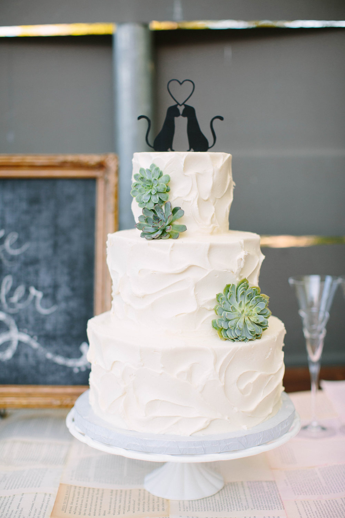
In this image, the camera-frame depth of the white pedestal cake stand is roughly 0.840 m.
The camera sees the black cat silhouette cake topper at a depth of 0.951 m.
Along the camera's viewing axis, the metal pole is 1.245 m out.
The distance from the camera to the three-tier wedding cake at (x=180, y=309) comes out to 0.877 m.
